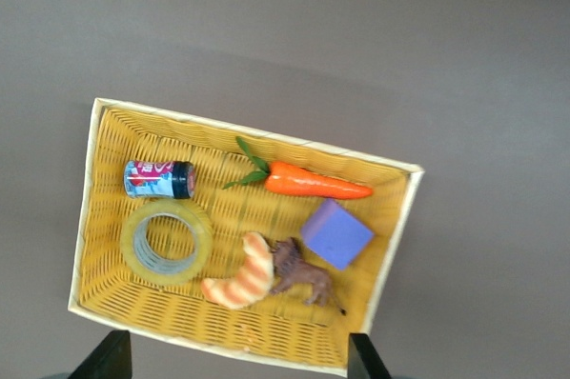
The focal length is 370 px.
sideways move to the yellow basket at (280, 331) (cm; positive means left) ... -3.3
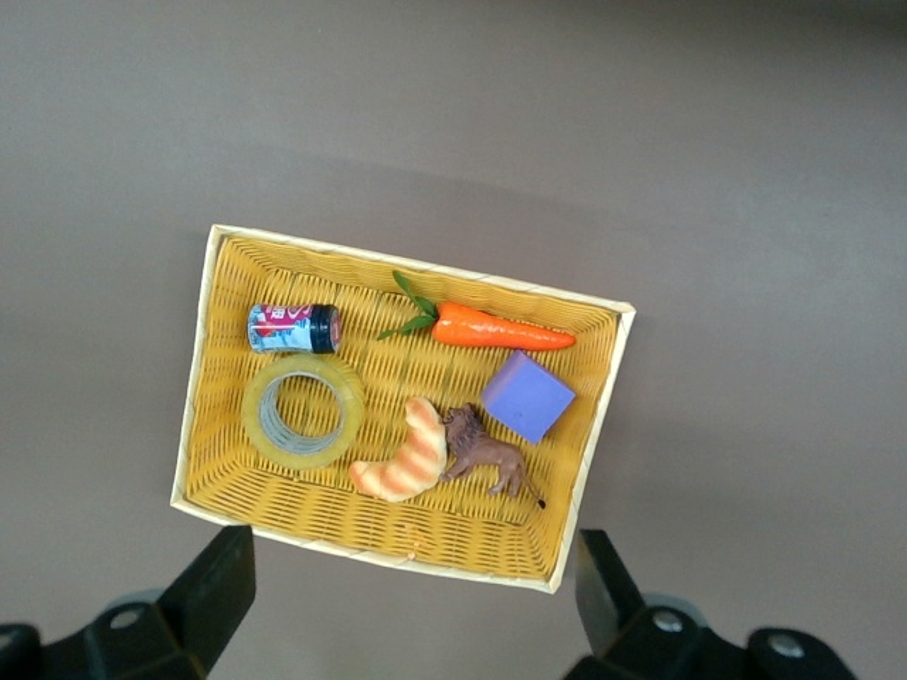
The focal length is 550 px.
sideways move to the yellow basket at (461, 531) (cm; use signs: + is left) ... -1.9
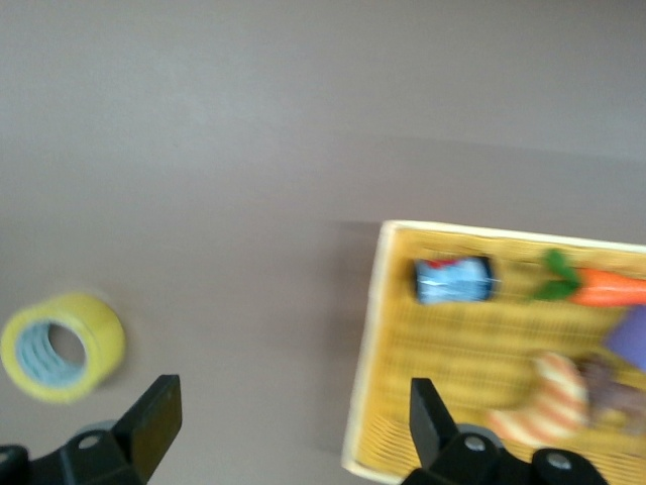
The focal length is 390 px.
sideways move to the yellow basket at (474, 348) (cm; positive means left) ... -18.7
